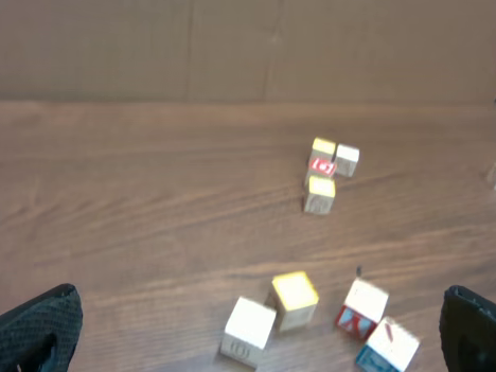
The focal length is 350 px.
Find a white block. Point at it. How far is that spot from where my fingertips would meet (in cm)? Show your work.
Where the fingertips would meet: pixel (252, 303), depth ~ 9.5 cm
White block: pixel (249, 329), depth ~ 24.6 cm
Forward = object depth - fingertip depth = 24.6 - 9.5 = 15.1 cm
Right of the fingertips ~ -0.3 cm
Down from the fingertips ~ 7.2 cm
Total distance = sqrt(forward**2 + right**2 + down**2) = sqrt(15.1**2 + (-0.3)**2 + 7.2**2) = 16.7 cm
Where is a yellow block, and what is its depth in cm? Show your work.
Position in the image: (294, 296)
Edge pixels: (289, 272), (300, 326)
Apparent size = sqrt((300 - 289)**2 + (326 - 272)**2) = 55 px
True size ~ 4.4 cm
Distance = focal length * true size / apparent size = 350 * 4.4 / 55 = 28.0 cm
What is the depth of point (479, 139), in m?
0.677
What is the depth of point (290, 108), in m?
0.645
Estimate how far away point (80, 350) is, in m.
0.083
